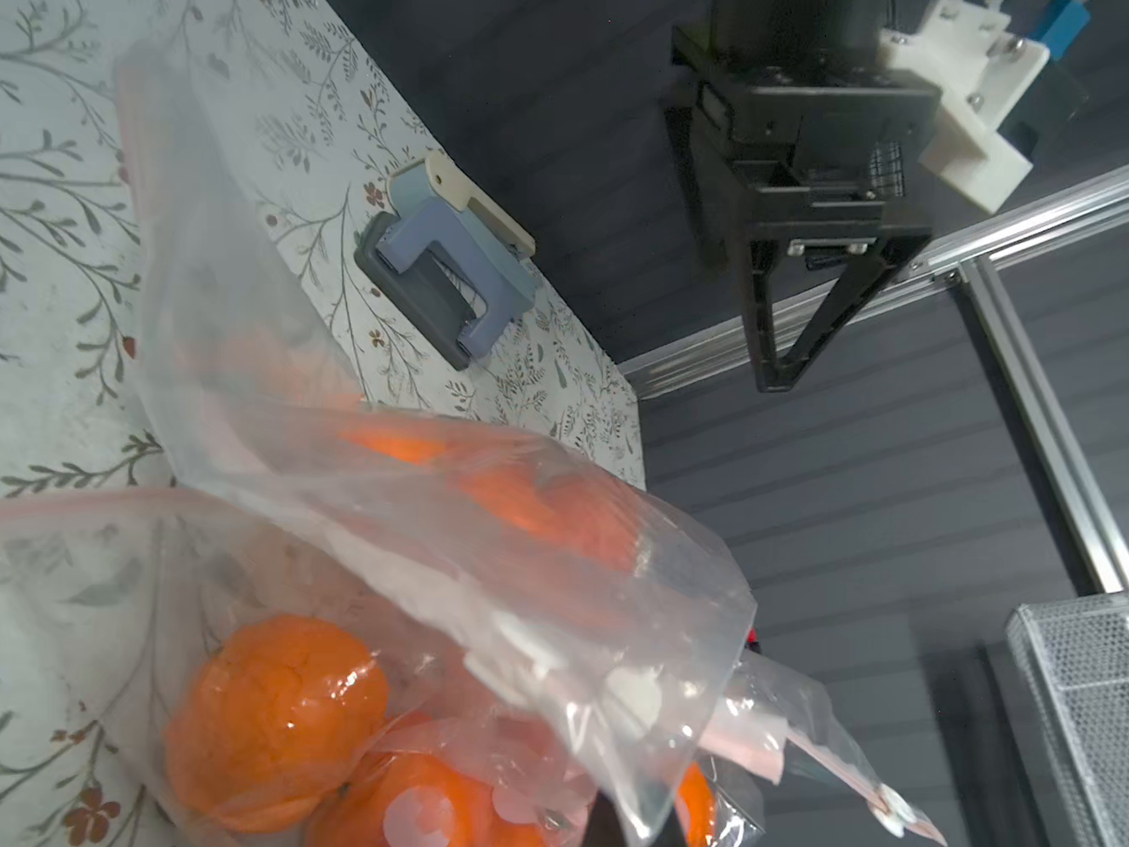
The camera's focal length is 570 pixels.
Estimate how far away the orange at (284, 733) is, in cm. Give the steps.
Real size ≈ 6.2 cm
Endpoints: (199, 671), (348, 780)
Size in pixels = sqrt((348 - 199)^2 + (780 - 671)^2) = 185 px
Depth = focal length * real size / size in pixels = 570 * 6.2 / 185 = 19.1 cm
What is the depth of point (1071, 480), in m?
0.585
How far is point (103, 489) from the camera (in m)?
0.211
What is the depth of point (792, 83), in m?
0.178
